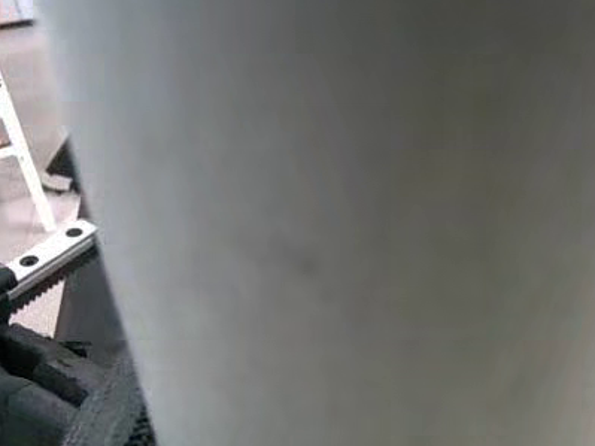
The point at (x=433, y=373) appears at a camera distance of 5.0 cm.
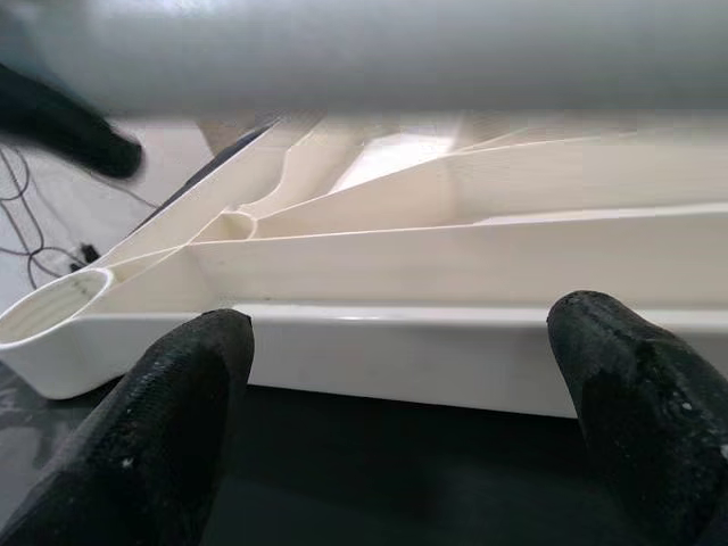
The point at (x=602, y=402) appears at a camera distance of 7.7 cm.
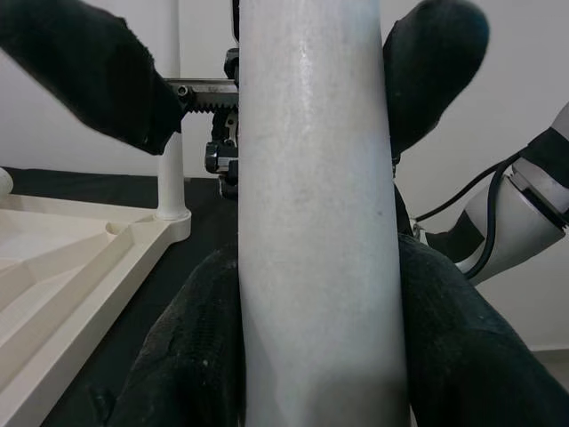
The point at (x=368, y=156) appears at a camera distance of 7.4 cm.
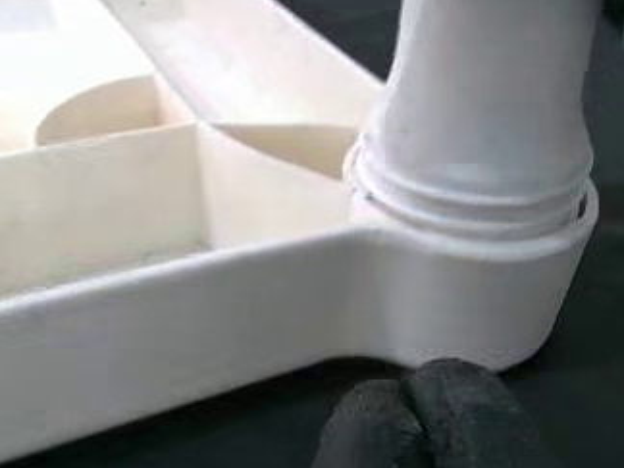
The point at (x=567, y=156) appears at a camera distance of 15.4 cm.
